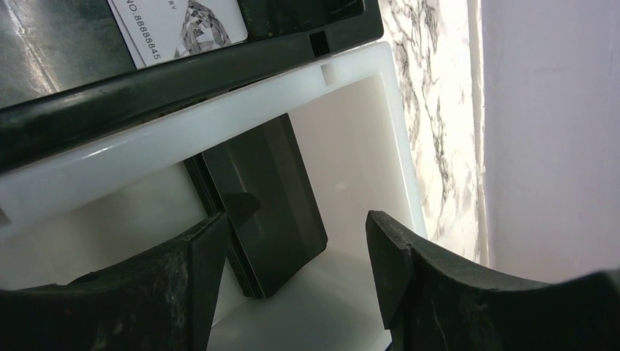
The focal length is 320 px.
- is the tray at (365, 109) behind the spot at (537, 74) depth-wise
- no
- What distance separates the white VIP card at (183, 25) from the tray at (365, 109)?
- 0.090 m
- Not the pixel distance, the real one: how far is the spot at (286, 34) from the dark credit card at (270, 201)?
- 0.097 m
- how far away is the dark credit card at (270, 201) from the camera in this shot
- 0.171 m
- Between the spot at (397, 63) and the white VIP card at (183, 25), what's closest to the camera?
- the white VIP card at (183, 25)
- Which one is more in the foreground, the spot at (197, 193) or the spot at (458, 87)?
- the spot at (197, 193)
- Estimate depth: the spot at (286, 34).
- 0.092 m
- Which would the camera see as farther away: the spot at (422, 176) or the spot at (164, 50)?
- the spot at (422, 176)
